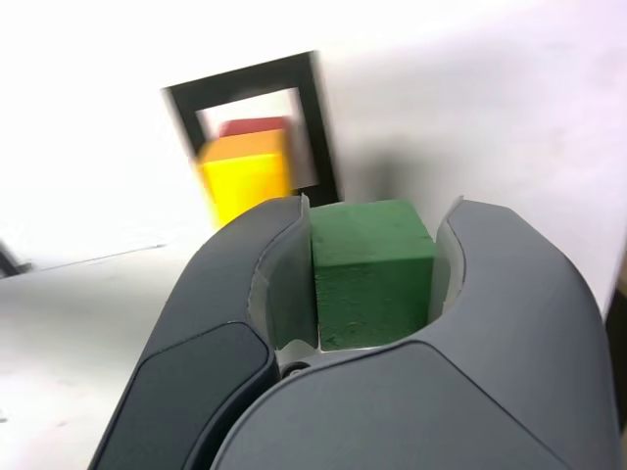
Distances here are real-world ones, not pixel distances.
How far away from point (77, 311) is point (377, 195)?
0.28 metres

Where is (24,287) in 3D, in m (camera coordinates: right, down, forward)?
(-0.240, 0.044, 0.318)

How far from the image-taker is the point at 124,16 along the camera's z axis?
8.59 inches

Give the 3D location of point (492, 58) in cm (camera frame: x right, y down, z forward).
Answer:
(11.5, -11.2, 23.9)

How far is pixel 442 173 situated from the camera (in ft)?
0.92

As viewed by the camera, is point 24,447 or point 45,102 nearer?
point 45,102

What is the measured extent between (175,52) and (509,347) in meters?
0.24

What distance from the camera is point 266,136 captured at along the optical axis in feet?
0.67

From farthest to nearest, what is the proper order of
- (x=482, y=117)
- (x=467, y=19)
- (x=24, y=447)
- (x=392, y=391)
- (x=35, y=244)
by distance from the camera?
(x=24, y=447) > (x=35, y=244) > (x=482, y=117) > (x=467, y=19) > (x=392, y=391)

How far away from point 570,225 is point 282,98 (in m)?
0.25

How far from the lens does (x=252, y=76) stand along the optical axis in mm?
239

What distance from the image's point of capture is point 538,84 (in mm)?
250

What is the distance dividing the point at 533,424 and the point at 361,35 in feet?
0.76

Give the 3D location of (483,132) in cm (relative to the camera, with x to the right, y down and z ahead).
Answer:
(12.1, -7.2, 26.5)

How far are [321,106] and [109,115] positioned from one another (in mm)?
139

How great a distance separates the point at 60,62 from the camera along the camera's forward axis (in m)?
0.23

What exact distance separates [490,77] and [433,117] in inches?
1.66

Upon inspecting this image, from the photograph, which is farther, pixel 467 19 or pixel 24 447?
pixel 24 447

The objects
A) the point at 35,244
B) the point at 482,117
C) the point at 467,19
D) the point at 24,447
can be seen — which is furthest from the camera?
the point at 24,447

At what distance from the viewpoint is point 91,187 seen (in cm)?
27.3

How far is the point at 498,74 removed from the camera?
0.804 ft

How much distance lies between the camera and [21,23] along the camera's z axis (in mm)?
218

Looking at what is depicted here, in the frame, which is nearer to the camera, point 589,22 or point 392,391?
point 392,391
